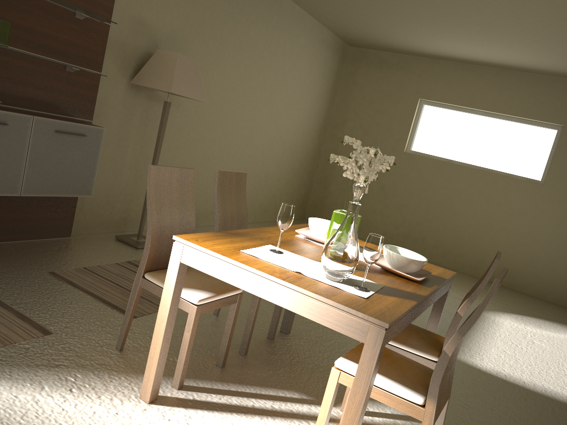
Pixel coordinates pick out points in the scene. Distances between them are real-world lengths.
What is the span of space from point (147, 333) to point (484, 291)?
4959mm

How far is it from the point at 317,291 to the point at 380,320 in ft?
0.88

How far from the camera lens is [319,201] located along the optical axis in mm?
8420

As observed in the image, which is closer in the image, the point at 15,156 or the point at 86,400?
the point at 86,400

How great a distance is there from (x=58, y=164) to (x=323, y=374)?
241 cm

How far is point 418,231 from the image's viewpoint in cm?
763

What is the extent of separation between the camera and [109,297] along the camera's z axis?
3.27 meters

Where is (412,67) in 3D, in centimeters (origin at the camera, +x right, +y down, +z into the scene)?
(201, -225, 762)

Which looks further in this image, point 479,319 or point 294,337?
point 479,319

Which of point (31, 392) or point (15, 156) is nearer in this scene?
point (31, 392)

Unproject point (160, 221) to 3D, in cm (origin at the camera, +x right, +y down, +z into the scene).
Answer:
(-64, 4, 256)

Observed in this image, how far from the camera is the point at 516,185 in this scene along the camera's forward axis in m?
6.96

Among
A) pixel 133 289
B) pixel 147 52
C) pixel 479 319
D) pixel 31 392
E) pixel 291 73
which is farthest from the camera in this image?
pixel 291 73

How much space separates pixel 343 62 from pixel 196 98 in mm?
4307

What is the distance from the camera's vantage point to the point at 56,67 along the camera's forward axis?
148 inches

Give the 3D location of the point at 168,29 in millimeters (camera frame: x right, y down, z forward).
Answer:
(-1090, -1741, 4657)

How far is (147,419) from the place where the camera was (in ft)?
7.00

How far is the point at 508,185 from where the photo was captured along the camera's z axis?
701 cm

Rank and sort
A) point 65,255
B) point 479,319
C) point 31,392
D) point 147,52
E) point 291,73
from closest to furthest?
point 31,392, point 65,255, point 147,52, point 479,319, point 291,73

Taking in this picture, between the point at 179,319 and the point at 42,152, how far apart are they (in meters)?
1.55

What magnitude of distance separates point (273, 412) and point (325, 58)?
612cm

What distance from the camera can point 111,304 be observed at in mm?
3180

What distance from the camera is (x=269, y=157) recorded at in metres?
6.94
